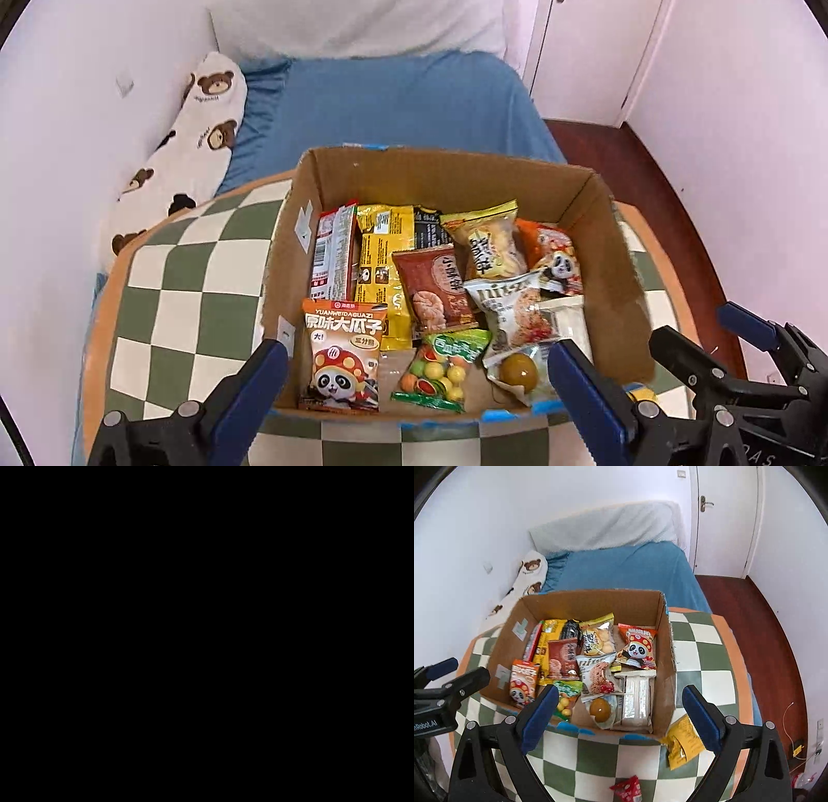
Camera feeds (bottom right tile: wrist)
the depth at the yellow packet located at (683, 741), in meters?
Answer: Maybe 0.22 meters.
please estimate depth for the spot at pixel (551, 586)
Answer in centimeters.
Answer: The camera is 114 centimeters from the spot at pixel (551, 586).
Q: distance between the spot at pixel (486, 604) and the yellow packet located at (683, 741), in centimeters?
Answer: Just about 135 centimeters.
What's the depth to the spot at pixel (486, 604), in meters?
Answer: 0.87 meters.
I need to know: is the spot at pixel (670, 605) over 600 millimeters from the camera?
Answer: Yes.
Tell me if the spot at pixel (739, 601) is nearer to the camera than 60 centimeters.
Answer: No.
